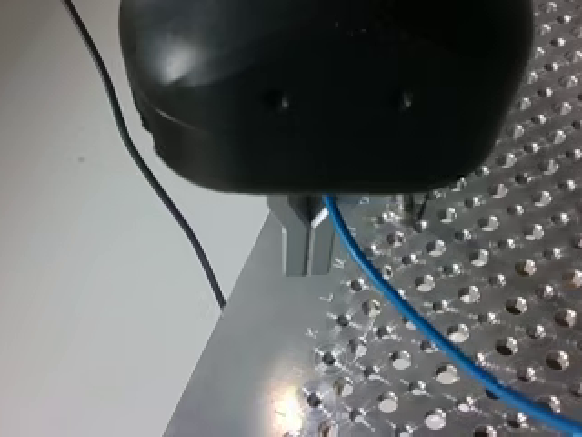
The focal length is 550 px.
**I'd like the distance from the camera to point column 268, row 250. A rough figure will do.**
It's about 30 cm away.

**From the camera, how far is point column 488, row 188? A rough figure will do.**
Around 29 cm.

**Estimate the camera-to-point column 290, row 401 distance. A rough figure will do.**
Roughly 25 cm.

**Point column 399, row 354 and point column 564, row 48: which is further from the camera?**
The more distant is point column 564, row 48.

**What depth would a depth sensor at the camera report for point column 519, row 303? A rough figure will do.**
The camera is 26 cm from point column 519, row 303.

